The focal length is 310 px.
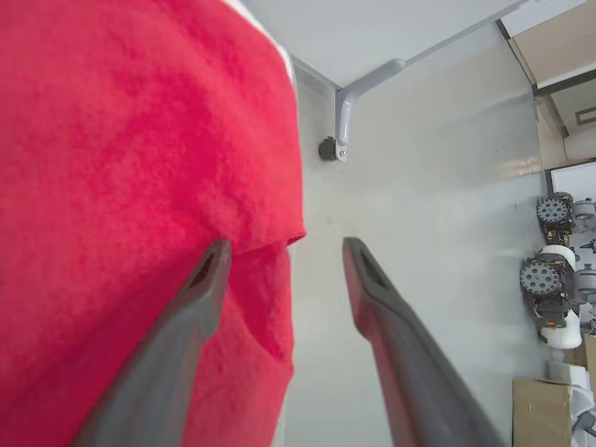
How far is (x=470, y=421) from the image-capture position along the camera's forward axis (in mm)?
55

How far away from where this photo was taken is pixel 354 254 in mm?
99

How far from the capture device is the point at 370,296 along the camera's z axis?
0.267 feet

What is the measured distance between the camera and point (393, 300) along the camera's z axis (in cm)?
8.0

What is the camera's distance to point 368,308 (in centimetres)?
8.1

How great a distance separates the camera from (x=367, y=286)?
0.277 feet

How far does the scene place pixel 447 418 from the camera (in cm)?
5.6
